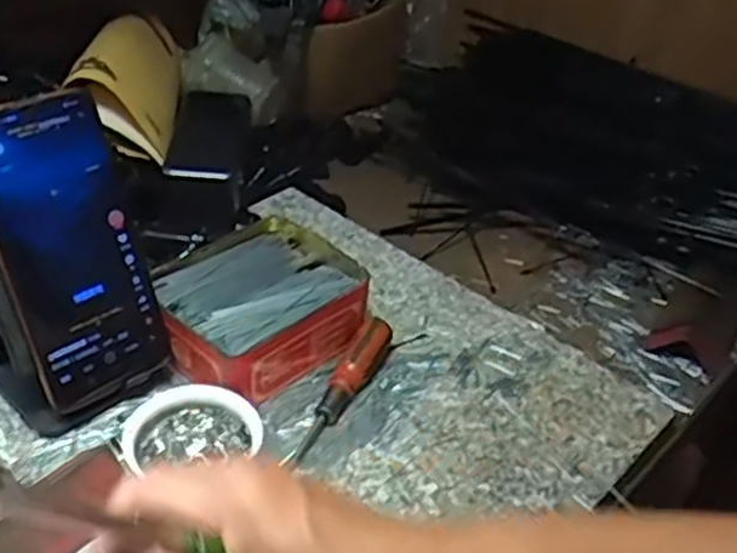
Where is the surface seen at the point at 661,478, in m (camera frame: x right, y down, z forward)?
(0.485, 0.335, 1.391)

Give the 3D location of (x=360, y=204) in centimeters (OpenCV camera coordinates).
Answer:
(-0.7, -6.6, 76.4)

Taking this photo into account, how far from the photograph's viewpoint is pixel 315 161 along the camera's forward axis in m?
0.791

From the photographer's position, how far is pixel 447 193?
0.783 m

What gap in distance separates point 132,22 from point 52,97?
32.5cm

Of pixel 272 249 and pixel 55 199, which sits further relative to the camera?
pixel 272 249

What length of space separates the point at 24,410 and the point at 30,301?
74mm

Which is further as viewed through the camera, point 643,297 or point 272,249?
point 643,297

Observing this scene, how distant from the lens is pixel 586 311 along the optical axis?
2.125 feet

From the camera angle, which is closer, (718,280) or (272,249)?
(272,249)

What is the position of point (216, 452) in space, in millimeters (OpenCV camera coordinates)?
(-85, 98, 458)

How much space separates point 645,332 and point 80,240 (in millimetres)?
413

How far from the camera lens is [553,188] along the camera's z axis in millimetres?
720

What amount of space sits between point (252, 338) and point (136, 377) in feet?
0.239

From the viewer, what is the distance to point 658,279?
683 mm

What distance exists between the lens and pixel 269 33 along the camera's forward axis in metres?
0.757

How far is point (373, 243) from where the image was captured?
0.660 m

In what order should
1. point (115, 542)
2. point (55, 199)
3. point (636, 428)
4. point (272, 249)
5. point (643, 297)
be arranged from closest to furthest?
point (115, 542) < point (55, 199) < point (636, 428) < point (272, 249) < point (643, 297)

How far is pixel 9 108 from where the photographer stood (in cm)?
42.8

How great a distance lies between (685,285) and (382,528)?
0.447m

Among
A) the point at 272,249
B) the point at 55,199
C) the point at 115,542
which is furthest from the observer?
the point at 272,249

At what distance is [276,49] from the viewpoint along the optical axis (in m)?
0.761

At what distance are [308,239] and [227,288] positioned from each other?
0.256ft
